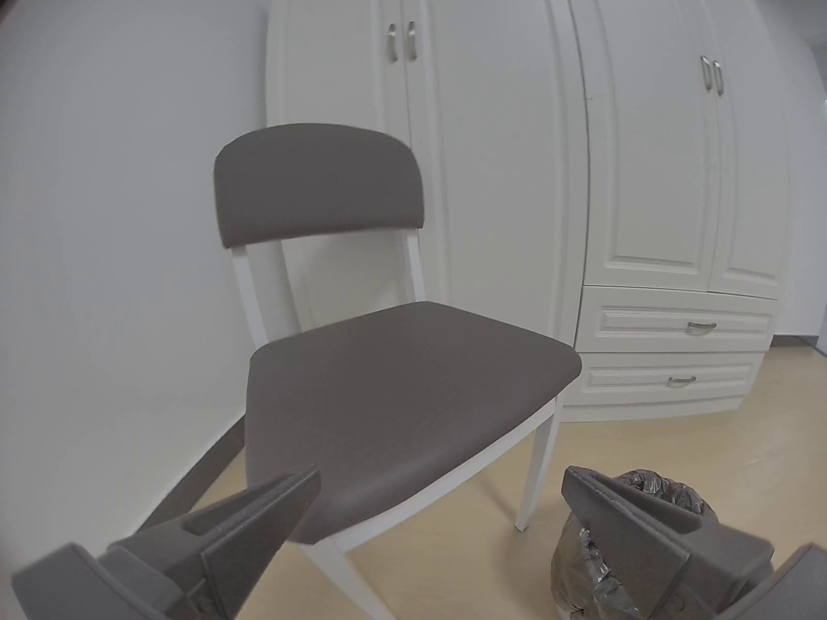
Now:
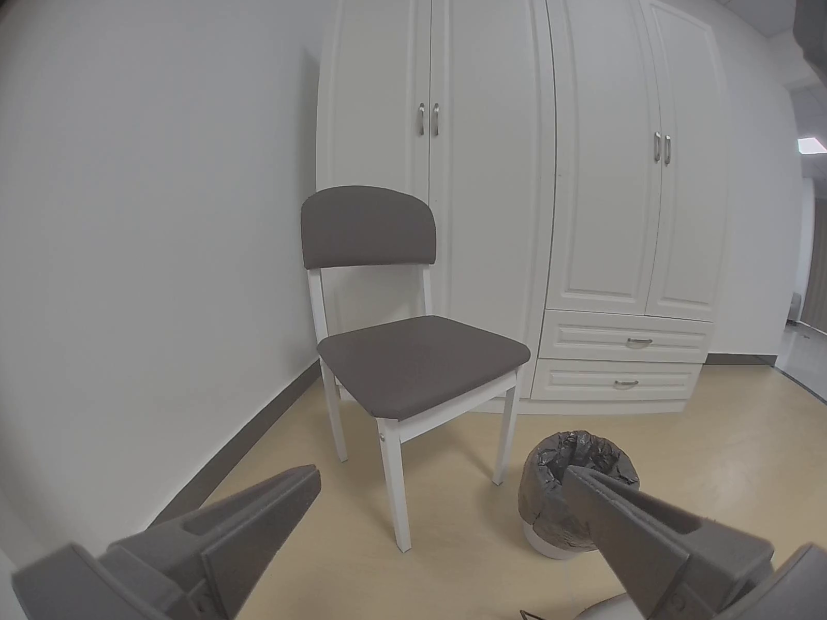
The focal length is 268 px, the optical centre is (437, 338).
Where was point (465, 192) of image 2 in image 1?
[462, 128]
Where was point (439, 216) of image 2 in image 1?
[425, 162]
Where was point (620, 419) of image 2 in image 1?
[671, 424]
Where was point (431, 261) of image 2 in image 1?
[418, 224]
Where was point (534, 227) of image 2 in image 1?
[564, 171]
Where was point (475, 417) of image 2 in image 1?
hidden
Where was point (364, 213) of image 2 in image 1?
[308, 159]
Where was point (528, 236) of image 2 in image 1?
[556, 183]
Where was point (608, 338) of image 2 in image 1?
[664, 323]
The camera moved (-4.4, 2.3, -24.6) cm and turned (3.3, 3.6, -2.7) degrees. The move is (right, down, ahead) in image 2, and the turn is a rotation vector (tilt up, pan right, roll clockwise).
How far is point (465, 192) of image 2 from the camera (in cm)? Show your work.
Same point in image 1: (462, 128)
Lens distortion: too large to triangulate
Estimated depth: about 77.5 cm
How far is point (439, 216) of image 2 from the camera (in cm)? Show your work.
Same point in image 1: (425, 162)
Lens distortion: too large to triangulate
Estimated depth: about 81.0 cm
